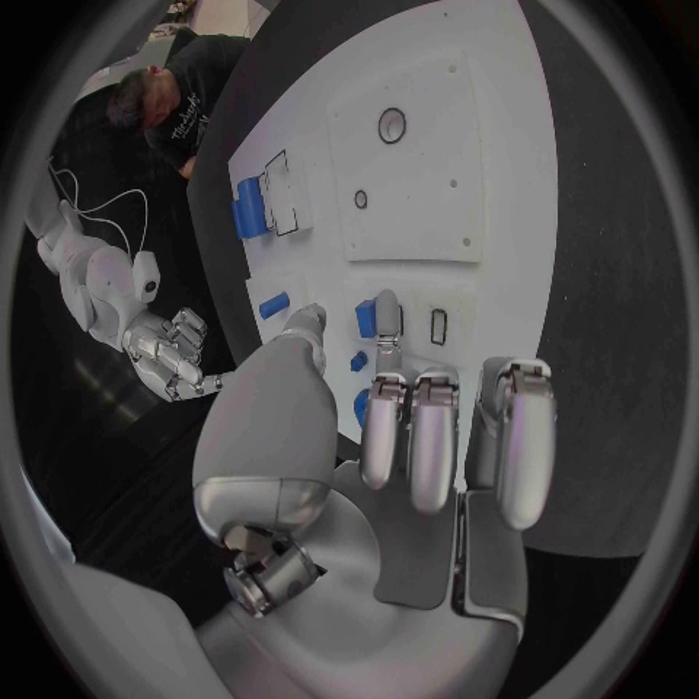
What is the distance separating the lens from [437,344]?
153mm

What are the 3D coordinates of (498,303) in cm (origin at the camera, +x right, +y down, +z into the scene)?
(10.4, -2.5, 11.8)

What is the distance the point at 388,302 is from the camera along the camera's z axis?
5.43 inches

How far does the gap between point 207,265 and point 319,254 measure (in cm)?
46.3

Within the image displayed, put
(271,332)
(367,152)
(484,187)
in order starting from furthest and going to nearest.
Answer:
(271,332) → (367,152) → (484,187)

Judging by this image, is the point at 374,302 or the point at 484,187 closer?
the point at 484,187

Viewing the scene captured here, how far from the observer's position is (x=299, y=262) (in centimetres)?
22.3

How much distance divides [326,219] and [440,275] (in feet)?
0.378

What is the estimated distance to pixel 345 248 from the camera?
0.169 m

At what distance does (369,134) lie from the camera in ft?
0.377

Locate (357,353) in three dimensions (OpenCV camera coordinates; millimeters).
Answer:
(4, 5, 225)

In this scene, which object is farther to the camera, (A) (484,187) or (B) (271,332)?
(B) (271,332)

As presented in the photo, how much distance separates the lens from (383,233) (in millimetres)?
143

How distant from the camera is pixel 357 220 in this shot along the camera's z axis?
0.496ft

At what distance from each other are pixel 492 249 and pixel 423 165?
0.215 ft

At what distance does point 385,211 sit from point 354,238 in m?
0.035

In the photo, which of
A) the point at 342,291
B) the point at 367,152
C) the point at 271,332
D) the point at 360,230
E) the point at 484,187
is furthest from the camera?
the point at 271,332

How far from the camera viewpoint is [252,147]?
0.631 feet

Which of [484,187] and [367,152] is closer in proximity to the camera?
[484,187]

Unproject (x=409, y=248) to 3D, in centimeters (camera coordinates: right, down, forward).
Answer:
(4.1, -5.9, 13.6)

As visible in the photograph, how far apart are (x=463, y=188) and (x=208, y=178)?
46.8 cm

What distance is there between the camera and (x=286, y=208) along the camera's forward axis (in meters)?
0.176
